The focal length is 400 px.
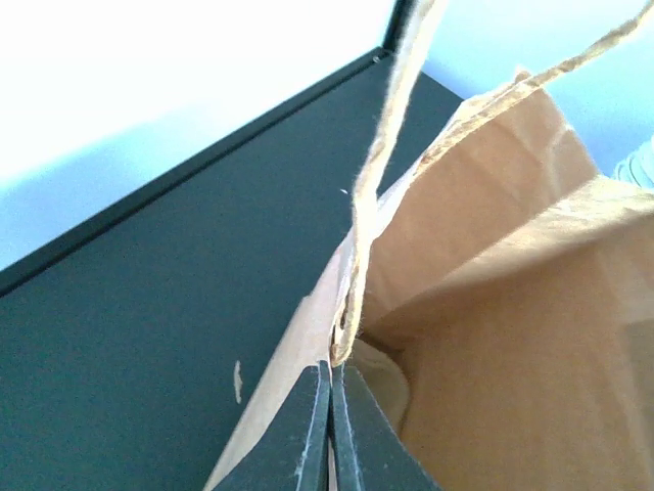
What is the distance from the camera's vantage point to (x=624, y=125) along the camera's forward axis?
59.0cm

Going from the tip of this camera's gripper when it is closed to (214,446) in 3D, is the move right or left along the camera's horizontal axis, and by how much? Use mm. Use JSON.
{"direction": "left", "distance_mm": 103}

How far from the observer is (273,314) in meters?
0.429

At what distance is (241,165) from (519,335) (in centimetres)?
39.7

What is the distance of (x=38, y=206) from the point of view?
0.387 m

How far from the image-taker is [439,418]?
0.904 feet

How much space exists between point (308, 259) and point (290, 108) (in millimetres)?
253

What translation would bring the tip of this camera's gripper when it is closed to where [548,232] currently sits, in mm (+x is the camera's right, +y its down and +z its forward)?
(114, -41, 113)

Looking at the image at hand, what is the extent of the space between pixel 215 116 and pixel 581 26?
52.0cm

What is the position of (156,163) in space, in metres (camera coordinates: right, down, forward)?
(-0.205, -0.102, 0.477)

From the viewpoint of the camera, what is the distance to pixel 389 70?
683 mm

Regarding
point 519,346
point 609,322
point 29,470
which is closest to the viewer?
point 609,322

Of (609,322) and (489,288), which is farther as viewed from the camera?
(489,288)

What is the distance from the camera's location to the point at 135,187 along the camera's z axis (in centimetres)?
47.4

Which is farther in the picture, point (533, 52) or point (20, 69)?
point (533, 52)

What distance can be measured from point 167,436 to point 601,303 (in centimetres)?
35.1

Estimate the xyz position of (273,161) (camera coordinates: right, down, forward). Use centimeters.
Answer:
(-7.4, -11.6, 53.6)

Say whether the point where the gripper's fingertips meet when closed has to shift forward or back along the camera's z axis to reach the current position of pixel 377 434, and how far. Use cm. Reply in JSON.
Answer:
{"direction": "back", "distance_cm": 3.5}

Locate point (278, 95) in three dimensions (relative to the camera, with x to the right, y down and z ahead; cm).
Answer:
(-7.3, -22.3, 58.4)

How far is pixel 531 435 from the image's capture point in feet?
0.679

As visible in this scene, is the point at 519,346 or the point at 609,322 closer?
the point at 609,322

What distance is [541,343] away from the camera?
0.735ft

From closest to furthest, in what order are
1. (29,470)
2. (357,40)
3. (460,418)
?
(460,418) < (29,470) < (357,40)

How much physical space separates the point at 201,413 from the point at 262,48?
1.376 feet

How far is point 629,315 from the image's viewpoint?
0.616 ft

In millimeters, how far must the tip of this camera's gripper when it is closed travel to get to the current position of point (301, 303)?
341
